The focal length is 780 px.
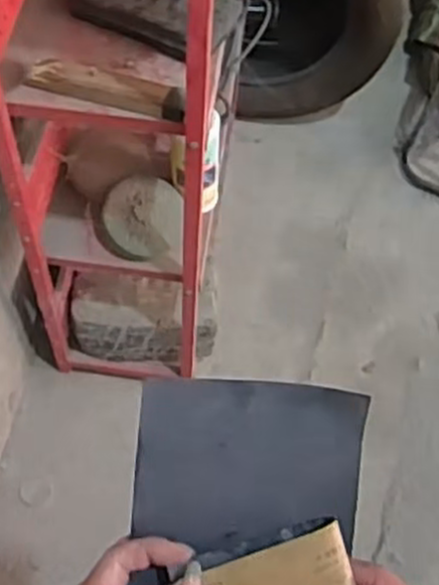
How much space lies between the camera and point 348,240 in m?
1.880

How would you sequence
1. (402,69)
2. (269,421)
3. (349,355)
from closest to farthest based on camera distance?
1. (269,421)
2. (349,355)
3. (402,69)

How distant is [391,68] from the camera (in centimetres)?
212.5

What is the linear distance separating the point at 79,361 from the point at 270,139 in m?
0.805

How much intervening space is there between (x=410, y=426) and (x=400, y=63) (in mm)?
1038

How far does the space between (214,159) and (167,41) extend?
0.828ft

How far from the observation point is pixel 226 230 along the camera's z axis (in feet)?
6.099

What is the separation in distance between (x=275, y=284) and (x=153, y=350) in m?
0.397

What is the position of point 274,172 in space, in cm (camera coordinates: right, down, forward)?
(13.8, -30.4, 197.6)

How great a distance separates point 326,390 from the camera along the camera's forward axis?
0.478 metres

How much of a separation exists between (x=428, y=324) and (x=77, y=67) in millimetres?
1058

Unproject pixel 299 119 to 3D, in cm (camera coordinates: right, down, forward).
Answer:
(20.2, -44.1, 199.7)

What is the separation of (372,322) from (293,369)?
219 millimetres

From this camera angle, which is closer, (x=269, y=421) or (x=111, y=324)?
(x=269, y=421)

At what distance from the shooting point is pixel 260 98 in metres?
1.980

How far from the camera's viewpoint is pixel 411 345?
1.731 metres

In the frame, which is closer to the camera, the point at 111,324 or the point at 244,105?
the point at 111,324

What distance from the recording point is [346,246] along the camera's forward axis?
6.140ft

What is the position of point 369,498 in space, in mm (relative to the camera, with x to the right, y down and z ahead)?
(295, 405, 1545)

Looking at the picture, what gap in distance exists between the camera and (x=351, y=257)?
1.857 m

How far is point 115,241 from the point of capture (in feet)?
4.205

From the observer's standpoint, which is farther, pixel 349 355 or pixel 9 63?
pixel 349 355

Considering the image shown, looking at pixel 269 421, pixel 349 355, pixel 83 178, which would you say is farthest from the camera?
pixel 349 355
